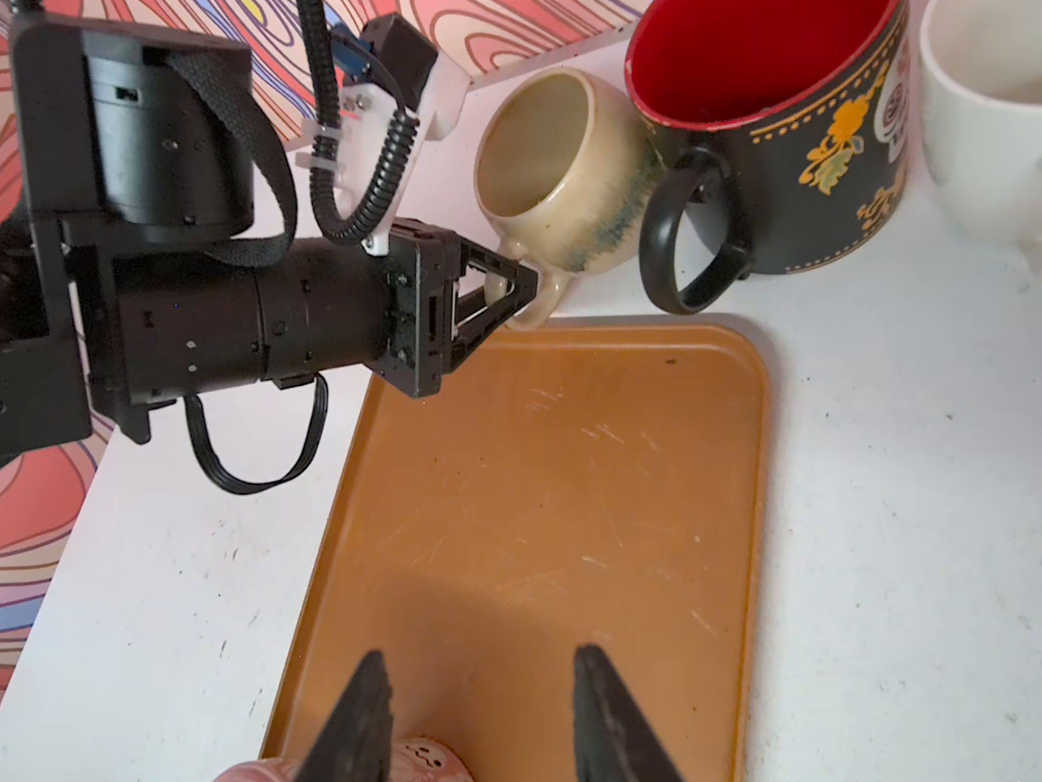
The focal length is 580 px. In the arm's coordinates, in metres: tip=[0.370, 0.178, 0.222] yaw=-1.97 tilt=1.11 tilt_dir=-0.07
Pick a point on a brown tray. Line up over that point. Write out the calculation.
Brown tray: at (537, 504)
Where the gripper would land: (732, 702)
Error right in the image ≈ -0.083 m
Error up in the image ≈ 0.093 m
Image right, in the arm's axes = (cos(yaw), sin(yaw)) = (cos(-1.97), sin(-1.97)) = (-0.389, -0.921)
Image up, in the arm's axes = (-sin(yaw), cos(yaw)) = (0.921, -0.389)
Move = error right · image right + error up · image up = -0.083 · (-0.389, -0.921) + 0.093 · (0.921, -0.389) = (0.118, 0.040) m
New position = tip + move = (0.370, 0.178) + (0.118, 0.040) = (0.488, 0.218) m
Distance to move = √(0.118² + 0.040²) = 0.125 m
Lined up to begin with (within 0.02 m)? 0.125 ≥ 0.02, so no
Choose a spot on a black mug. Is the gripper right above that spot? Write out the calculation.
Black mug: at (803, 131)
Where the gripper would land: (732, 702)
Error right in the image ≈ 0.086 m
Error up in the image ≈ 0.170 m
Image right, in the arm's axes = (cos(yaw), sin(yaw)) = (cos(-1.97), sin(-1.97)) = (-0.389, -0.921)
Image up, in the arm's axes = (-sin(yaw), cos(yaw)) = (0.921, -0.389)
Move = error right · image right + error up · image up = 0.086 · (-0.389, -0.921) + 0.170 · (0.921, -0.389) = (0.123, -0.145) m
New position = tip + move = (0.370, 0.178) + (0.123, -0.145) = (0.493, 0.033) m
Distance to move = √(0.123² + (-0.145)²) = 0.190 m
Lined up (within 0.02 m)? 0.190 ≥ 0.02, so no
